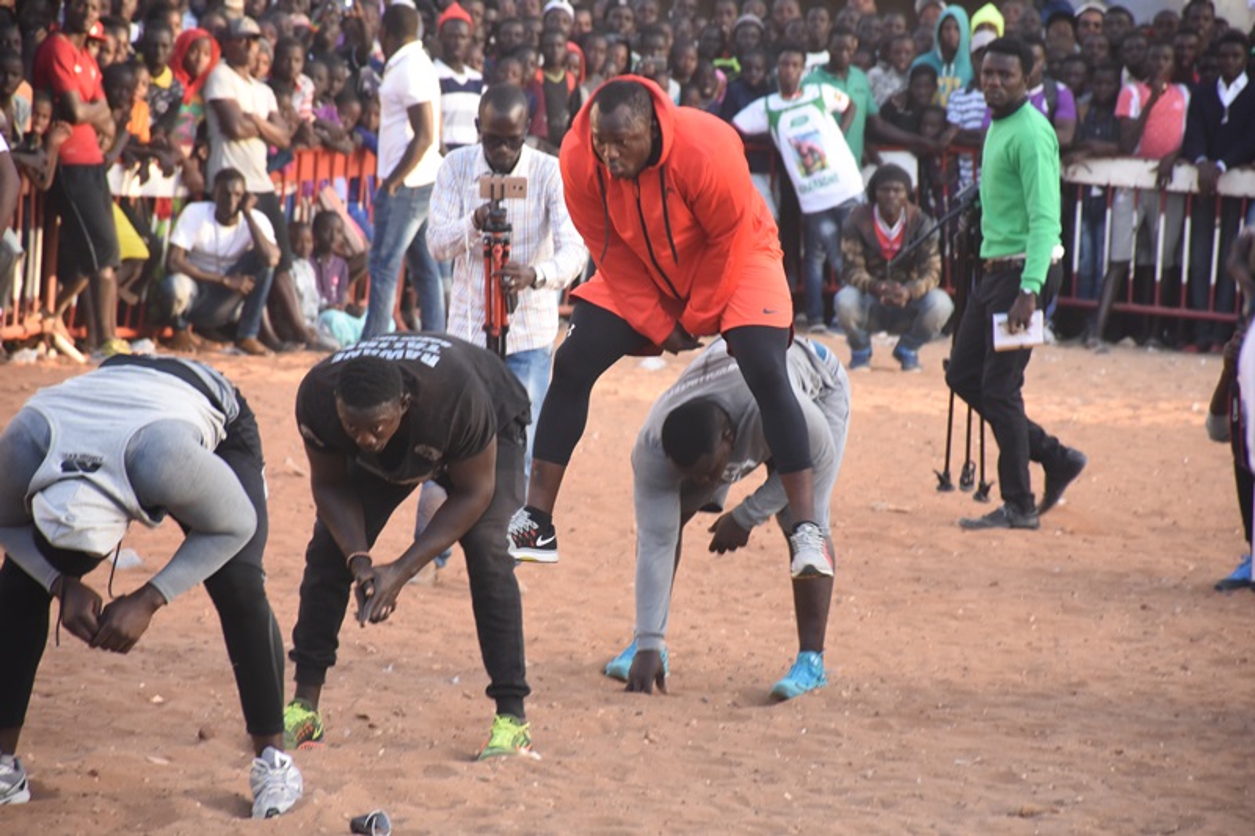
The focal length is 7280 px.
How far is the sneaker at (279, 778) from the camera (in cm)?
1758.0
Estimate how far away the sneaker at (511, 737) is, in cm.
1882.0
